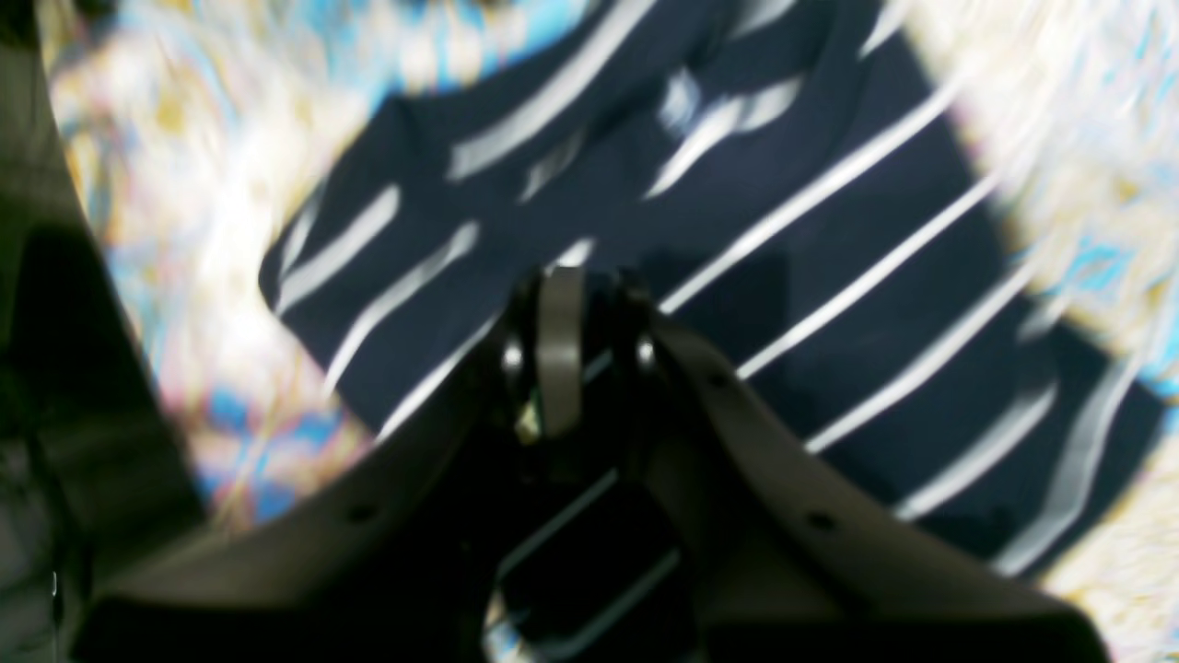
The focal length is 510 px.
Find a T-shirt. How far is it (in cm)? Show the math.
Pixel: (714, 150)
Opposite edges: (341, 158), (1058, 313)
Size in the image = sqrt((1058 - 341)**2 + (313 - 158)**2) = 734 px
True size ~ 27.2 cm
Depth = focal length * true size / size in the image = 510 * 27.2 / 734 = 18.9 cm
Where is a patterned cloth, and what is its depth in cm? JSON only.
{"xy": [215, 93], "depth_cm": 17.2}
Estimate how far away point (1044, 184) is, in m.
0.188
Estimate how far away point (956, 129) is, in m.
0.185
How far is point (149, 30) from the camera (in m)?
0.169
